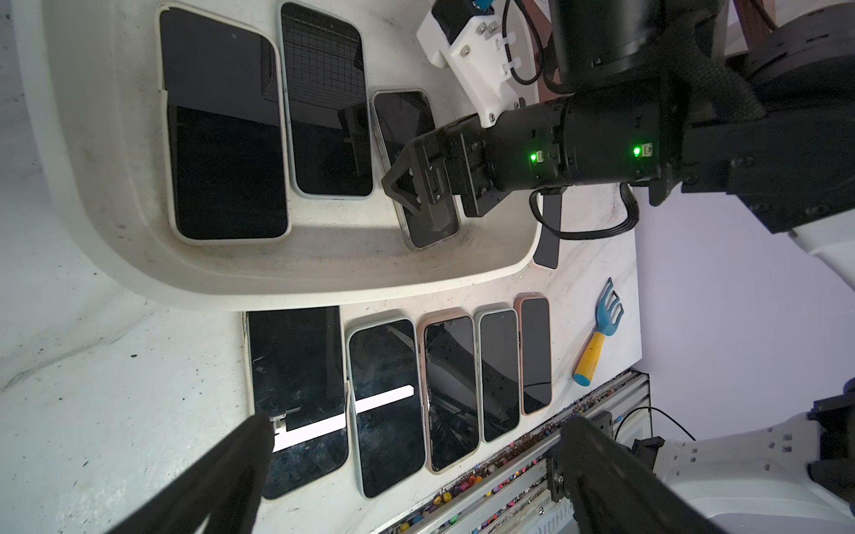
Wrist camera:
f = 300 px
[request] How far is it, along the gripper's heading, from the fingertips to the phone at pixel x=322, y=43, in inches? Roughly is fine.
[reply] About 10 in.
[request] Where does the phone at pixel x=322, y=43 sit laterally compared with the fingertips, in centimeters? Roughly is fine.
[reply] It's 9 cm to the left.
